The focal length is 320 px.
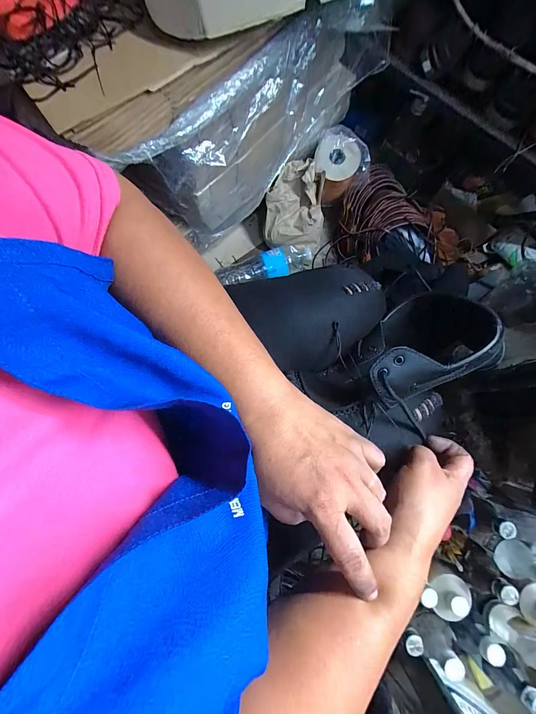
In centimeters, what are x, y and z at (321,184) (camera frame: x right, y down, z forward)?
(11.8, -37.7, 69.0)

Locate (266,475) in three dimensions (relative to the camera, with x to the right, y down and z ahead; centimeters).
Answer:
(-0.1, 8.5, 22.6)

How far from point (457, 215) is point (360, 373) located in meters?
0.64

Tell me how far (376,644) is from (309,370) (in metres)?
0.24

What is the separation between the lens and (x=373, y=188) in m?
0.75

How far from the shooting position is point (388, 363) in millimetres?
293

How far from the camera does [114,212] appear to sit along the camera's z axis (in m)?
0.23

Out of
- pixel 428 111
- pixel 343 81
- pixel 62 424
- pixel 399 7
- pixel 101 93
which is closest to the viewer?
pixel 62 424

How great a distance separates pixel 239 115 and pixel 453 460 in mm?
511

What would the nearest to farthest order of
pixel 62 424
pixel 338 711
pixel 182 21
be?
pixel 62 424 < pixel 338 711 < pixel 182 21

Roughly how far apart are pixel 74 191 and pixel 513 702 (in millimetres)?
1125

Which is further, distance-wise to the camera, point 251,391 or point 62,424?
point 251,391

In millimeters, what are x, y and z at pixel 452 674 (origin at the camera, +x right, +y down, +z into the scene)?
(292, 503, 500)

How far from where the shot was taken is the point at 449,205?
2.580 feet

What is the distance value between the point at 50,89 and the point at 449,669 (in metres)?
0.97

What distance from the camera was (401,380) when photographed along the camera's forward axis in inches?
11.81

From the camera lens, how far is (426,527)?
0.824 ft

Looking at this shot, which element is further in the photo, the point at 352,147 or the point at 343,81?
the point at 352,147

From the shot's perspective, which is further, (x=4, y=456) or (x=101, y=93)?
(x=101, y=93)

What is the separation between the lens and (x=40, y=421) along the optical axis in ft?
0.46

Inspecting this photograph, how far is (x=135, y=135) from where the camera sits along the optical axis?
0.40 meters

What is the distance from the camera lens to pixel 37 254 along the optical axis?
14.6 cm

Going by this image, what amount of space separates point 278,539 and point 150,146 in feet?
1.59
